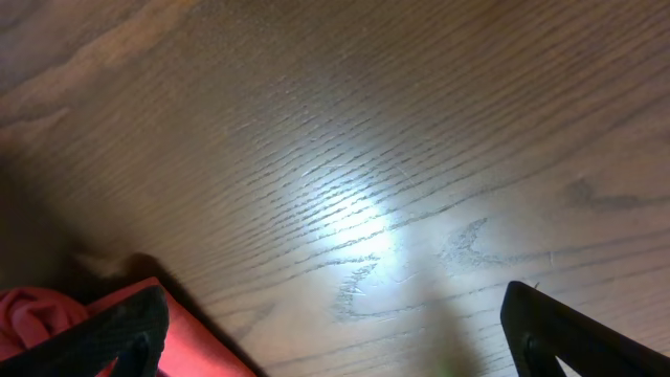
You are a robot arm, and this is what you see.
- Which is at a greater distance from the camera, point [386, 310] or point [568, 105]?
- Point [386, 310]
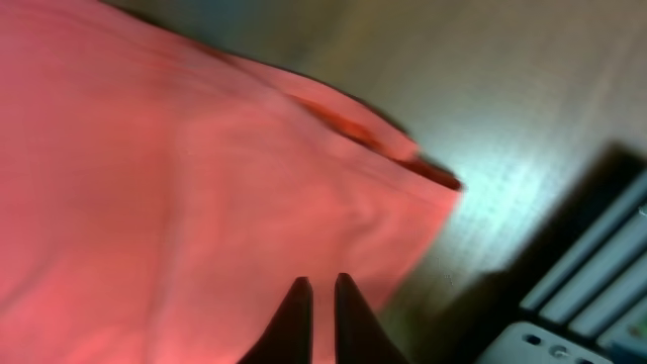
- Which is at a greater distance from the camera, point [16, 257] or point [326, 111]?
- Point [16, 257]
